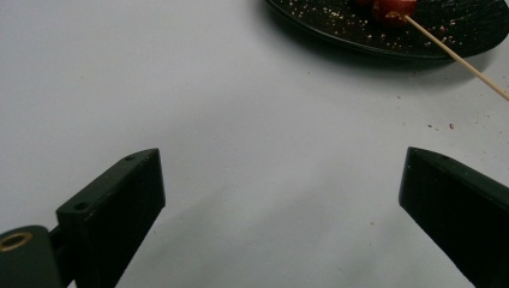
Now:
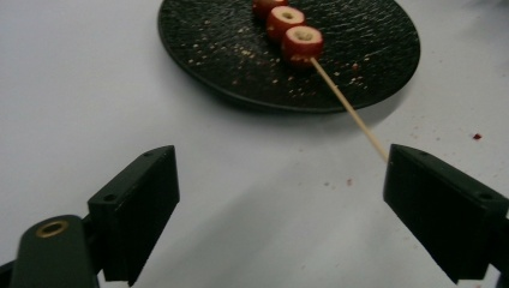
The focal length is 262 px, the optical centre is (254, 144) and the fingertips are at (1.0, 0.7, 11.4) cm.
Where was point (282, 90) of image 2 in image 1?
[378, 42]
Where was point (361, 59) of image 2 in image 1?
[447, 23]
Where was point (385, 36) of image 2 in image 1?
[468, 5]
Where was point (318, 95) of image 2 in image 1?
[415, 48]
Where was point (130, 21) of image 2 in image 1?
out of view
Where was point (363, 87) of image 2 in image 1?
[458, 43]
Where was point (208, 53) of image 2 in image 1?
[302, 10]
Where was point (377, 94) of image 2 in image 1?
[476, 47]
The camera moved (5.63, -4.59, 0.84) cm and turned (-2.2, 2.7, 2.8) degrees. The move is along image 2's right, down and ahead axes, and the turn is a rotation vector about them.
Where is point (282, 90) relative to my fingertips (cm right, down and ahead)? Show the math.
Match in image 1: (378, 42)
Lens distortion: small
Corrected for the turn = (378, 42) rotated by (2.2, -2.7, -2.8) degrees = (360, 27)
Disparity in x = 360 − 282 = 78 px
Pixels from centre = 360 − 254 = 106 px
Depth = (focal length × move right − pixels from centre × move ahead) ÷ disparity = (262 × 5.63 − 106 × 0.84) ÷ 78 = (1475.06 − 89.04) ÷ 78 = 1386.02 ÷ 78 = 17.8 cm
Right of the camera = (x − centre x) × depth ÷ focal length = (282 − 254) × 17.8 ÷ 262 = 1.9 cm
Down from the camera = (y − centre y) × depth ÷ focal length = (90 − 144) × 17.8 ÷ 262 = -3.7 cm
From the fingertips = (right, down, depth) − fingertips = (1.9, -3.7, 17.8) − (1.0, 0.7, 11.4) = (0.9, -4.4, 6.4) cm
Between the fingers? no
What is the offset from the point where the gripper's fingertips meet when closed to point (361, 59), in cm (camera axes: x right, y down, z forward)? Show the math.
Match in image 1: (447, 23)
Lens distortion: small
Corrected for the turn = (447, 23) rotated by (2.2, -2.7, -2.8) degrees = (426, 6)
Disparity in x = 426 − 361 = 65 px
Pixels from centre = 426 − 254 = 172 px
Depth = (focal length × move right − pixels from centre × move ahead) ÷ disparity = (262 × 5.63 − 172 × 0.84) ÷ 65 = (1475.06 − 144.48) ÷ 65 = 1330.58 ÷ 65 = 20.5 cm
Right of the camera = (x − centre x) × depth ÷ focal length = (361 − 254) × 20.5 ÷ 262 = 8.4 cm
Down from the camera = (y − centre y) × depth ÷ focal length = (59 − 144) × 20.5 ÷ 262 = -6.7 cm
From the fingertips = (right, down, depth) − fingertips = (8.4, -6.7, 20.5) − (1.0, 0.7, 11.4) = (7.4, -7.4, 9.1) cm
Between the fingers? no
